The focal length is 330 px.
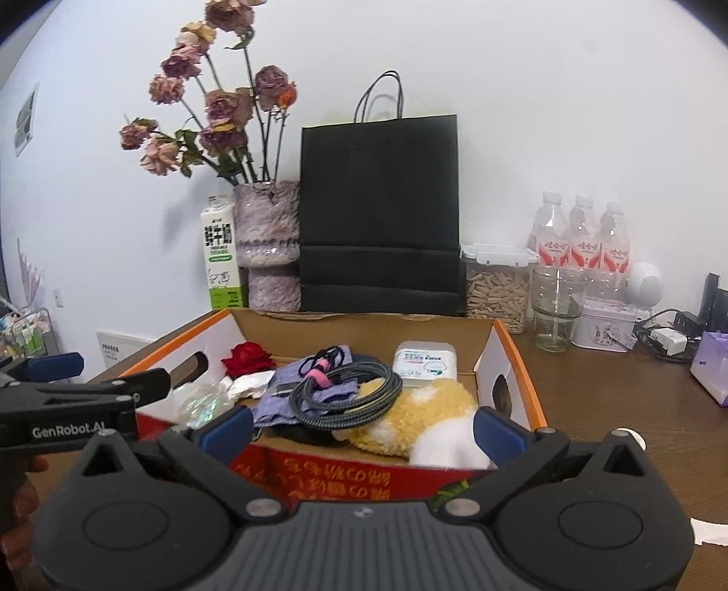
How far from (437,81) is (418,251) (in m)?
0.324

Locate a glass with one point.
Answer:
(558,309)

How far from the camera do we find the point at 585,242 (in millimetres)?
456

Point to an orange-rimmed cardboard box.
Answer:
(519,364)

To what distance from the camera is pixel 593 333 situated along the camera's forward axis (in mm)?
419

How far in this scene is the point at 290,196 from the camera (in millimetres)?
530

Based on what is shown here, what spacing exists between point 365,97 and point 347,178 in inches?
7.40

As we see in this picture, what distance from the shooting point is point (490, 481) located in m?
0.064

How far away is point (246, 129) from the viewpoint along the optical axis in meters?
0.505

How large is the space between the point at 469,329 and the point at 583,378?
167mm

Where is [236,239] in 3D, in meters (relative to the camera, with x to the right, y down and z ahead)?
(-0.226, -0.158, 0.556)

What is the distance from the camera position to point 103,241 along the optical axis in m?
0.843

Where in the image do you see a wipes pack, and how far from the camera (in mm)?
(426,362), 319 mm

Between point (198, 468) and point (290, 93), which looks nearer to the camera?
point (198, 468)

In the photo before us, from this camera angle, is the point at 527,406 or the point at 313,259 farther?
the point at 313,259

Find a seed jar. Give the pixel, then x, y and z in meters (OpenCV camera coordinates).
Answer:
(496,291), at (0.195, -0.054, 0.469)

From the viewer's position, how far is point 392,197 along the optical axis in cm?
46.6

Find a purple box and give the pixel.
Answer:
[710,368]

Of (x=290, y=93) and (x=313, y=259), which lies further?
(x=313, y=259)

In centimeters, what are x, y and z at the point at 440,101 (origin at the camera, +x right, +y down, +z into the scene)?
(13.2, -39.3, 47.9)

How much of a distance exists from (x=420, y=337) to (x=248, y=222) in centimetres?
35.3

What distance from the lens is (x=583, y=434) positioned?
257mm

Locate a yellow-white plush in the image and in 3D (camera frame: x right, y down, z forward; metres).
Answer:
[410, 425], at (0.032, 0.068, 0.230)
